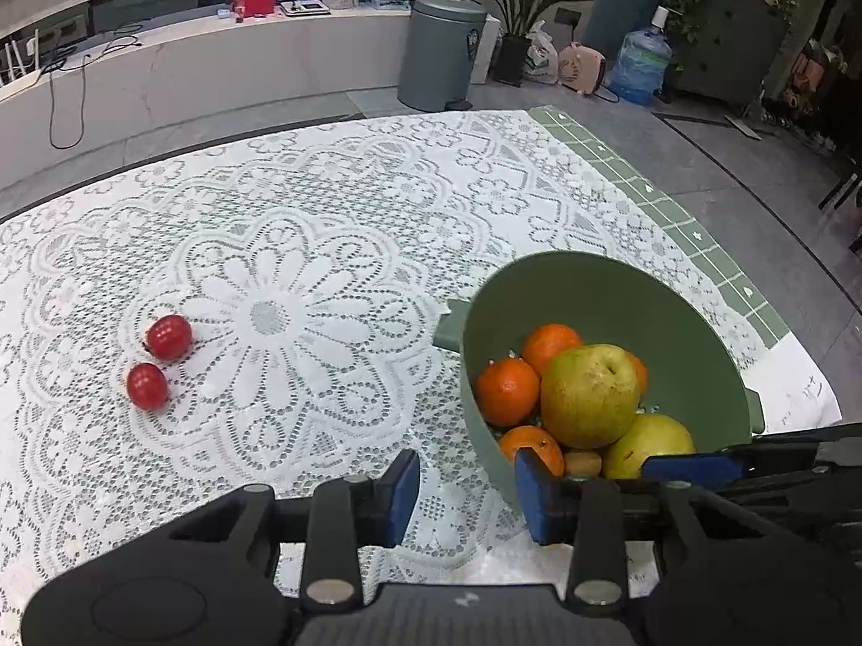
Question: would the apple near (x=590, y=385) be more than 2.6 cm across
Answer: Yep

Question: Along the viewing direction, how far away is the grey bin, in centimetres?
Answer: 118.4

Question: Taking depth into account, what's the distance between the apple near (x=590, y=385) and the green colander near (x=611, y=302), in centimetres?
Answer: 10.8

